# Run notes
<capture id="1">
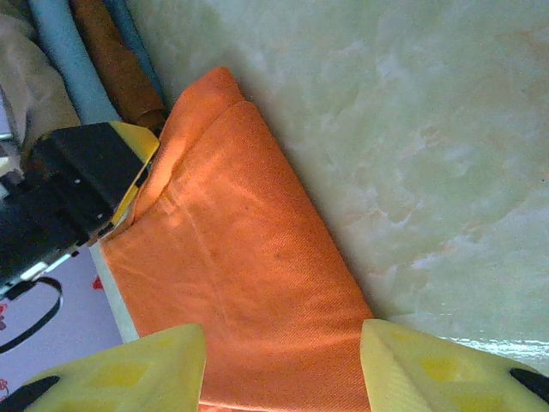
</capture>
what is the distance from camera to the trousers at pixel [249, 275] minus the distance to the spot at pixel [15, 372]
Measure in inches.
-15.8 inches.
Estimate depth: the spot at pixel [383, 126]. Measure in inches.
6.8 inches.
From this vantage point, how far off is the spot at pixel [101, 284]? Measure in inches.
30.6 inches.
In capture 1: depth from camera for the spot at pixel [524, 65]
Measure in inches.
5.0 inches.
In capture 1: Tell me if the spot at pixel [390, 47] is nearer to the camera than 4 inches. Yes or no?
No.
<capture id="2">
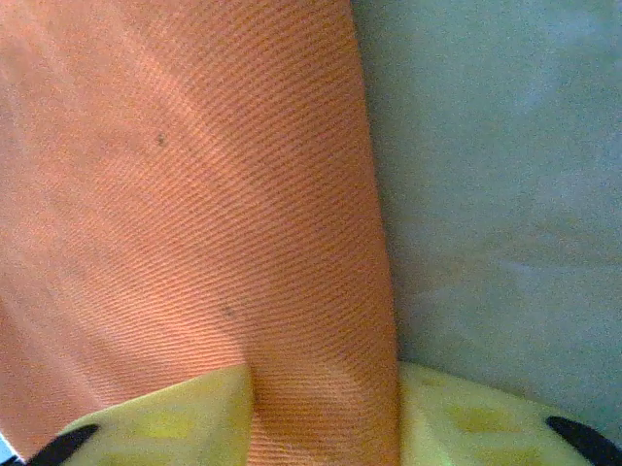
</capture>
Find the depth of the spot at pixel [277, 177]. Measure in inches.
3.0 inches.
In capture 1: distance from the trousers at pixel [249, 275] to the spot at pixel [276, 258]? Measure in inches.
1.4 inches.
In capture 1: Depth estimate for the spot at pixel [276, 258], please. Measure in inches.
8.7 inches.
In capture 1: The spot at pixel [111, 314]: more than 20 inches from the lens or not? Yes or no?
Yes.
